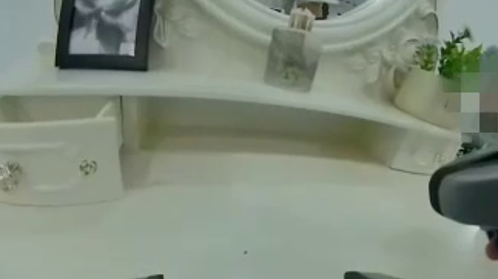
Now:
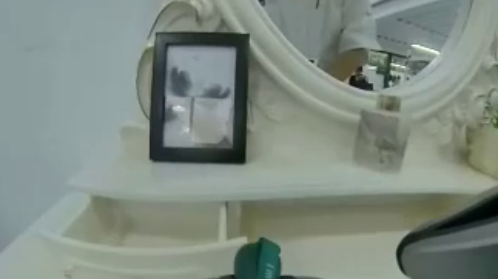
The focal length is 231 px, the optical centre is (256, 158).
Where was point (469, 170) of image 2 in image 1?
[394, 109]
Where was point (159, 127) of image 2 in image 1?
[66, 34]
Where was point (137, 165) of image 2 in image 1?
[46, 72]
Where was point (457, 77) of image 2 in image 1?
[386, 16]
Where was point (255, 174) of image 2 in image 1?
[154, 79]
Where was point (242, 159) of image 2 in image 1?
[145, 66]
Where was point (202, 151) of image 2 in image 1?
[105, 57]
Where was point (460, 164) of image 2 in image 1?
[385, 103]
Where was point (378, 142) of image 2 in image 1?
[284, 59]
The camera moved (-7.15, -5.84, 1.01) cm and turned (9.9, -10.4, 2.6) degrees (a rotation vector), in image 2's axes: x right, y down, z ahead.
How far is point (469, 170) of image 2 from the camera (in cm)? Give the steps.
Same point in image 1: (394, 109)
Lens distortion: too large to triangulate
Depth ≈ 31.9 cm
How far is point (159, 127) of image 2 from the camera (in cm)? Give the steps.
Same point in image 1: (66, 34)
Lens distortion: too large to triangulate
Depth ≈ 26.0 cm
